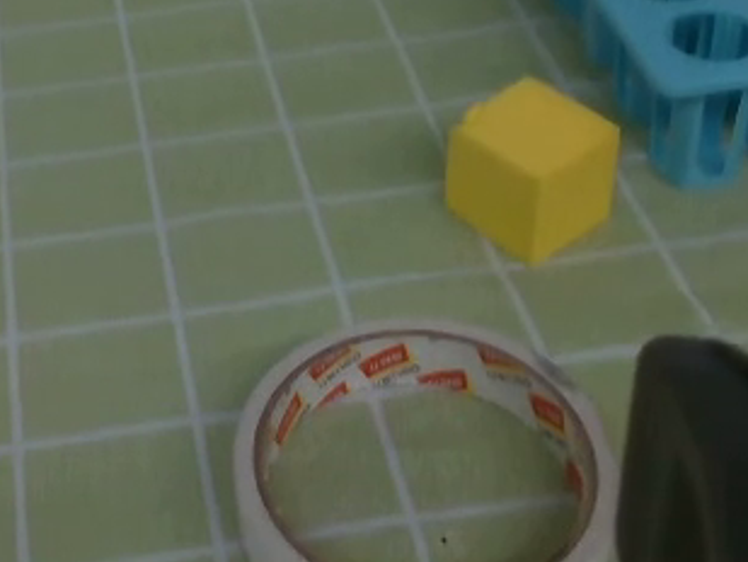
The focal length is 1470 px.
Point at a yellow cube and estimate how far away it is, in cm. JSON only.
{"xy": [533, 156], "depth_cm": 43.3}
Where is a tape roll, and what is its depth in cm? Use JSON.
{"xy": [400, 354], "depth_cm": 40.5}
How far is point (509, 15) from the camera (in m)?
0.558
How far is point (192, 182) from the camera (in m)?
0.491
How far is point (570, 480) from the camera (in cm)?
37.8
